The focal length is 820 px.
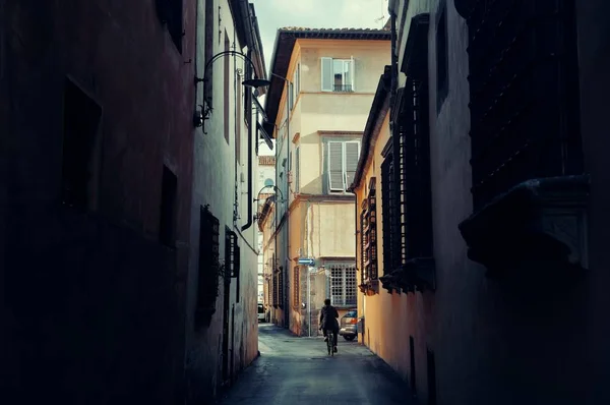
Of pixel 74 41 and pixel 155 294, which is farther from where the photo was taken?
pixel 155 294

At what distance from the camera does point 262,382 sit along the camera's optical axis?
53.9ft

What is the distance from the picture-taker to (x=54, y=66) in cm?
499

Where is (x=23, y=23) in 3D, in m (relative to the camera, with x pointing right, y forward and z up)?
(-1.51, 4.42, 0.96)

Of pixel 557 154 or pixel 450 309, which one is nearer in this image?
pixel 557 154

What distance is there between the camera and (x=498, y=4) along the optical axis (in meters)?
5.81

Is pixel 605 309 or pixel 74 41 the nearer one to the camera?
pixel 605 309

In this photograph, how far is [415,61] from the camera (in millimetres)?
11977

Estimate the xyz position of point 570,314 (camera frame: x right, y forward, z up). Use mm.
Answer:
(1478, 4578, -624)

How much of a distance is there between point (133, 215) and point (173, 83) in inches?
97.6

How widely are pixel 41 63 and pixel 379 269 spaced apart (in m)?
16.7

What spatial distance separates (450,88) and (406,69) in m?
3.55

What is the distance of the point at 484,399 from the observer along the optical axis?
7184 mm

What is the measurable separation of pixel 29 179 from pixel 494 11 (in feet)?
11.3

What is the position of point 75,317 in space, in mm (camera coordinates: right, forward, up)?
(-1542, 5539, -776)

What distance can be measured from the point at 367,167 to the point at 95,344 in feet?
59.0

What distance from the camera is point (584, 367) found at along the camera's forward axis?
4.36 m

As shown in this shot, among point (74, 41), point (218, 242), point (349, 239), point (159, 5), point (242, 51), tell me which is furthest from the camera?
point (349, 239)

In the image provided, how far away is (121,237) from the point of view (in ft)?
22.4

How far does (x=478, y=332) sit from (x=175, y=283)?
386 cm

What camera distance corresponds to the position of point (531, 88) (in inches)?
187

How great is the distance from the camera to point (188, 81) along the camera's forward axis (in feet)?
34.5

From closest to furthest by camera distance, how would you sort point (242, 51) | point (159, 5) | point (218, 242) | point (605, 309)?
point (605, 309), point (159, 5), point (218, 242), point (242, 51)
